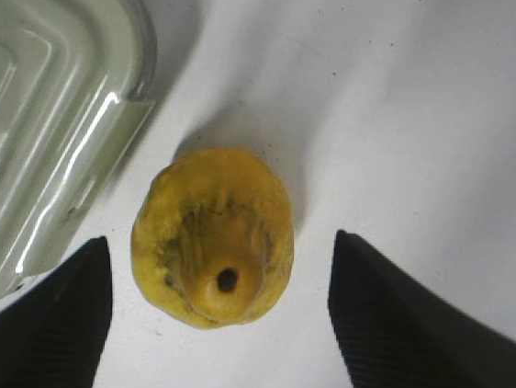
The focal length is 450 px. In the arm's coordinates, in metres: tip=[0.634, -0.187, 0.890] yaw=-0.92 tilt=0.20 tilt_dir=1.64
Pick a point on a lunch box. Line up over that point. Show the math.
Lunch box: at (12, 105)
Going straight down, the gripper lands at: (224, 248)
Offset right in the picture ~ -0.076 m
Offset up in the picture ~ 0.035 m
Picture right, in the arm's axes = (cos(yaw), sin(yaw)) = (cos(-0.92), sin(-0.92)) = (0.606, -0.796)
Picture up, in the arm's axes = (-sin(yaw), cos(yaw)) = (0.796, 0.606)
Move = offset right * picture right + offset up * picture up = -0.076 * (0.606, -0.796) + 0.035 * (0.796, 0.606) = (-0.018, 0.082) m
New position = tip + move = (0.634, -0.187) + (-0.018, 0.082) = (0.616, -0.105) m
Length of the move = sqrt((-0.018)**2 + 0.082**2) = 0.084 m
Lined up already (within 0.02 m)? 0.084 >= 0.02, so no
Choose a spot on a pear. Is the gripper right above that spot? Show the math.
Pear: at (214, 233)
Going straight down, the gripper lands at: (224, 248)
Offset right in the picture ~ -0.004 m
Offset up in the picture ~ 0.001 m
Picture right, in the arm's axes = (cos(yaw), sin(yaw)) = (cos(-0.92), sin(-0.92)) = (0.606, -0.796)
Picture up, in the arm's axes = (-sin(yaw), cos(yaw)) = (0.796, 0.606)
Move = offset right * picture right + offset up * picture up = -0.004 * (0.606, -0.796) + 0.001 * (0.796, 0.606) = (-0.002, 0.004) m
New position = tip + move = (0.634, -0.187) + (-0.002, 0.004) = (0.632, -0.183) m
Length of the move = sqrt((-0.002)**2 + 0.004**2) = 0.004 m
Lined up (within 0.02 m)? 0.004 < 0.02, so yes
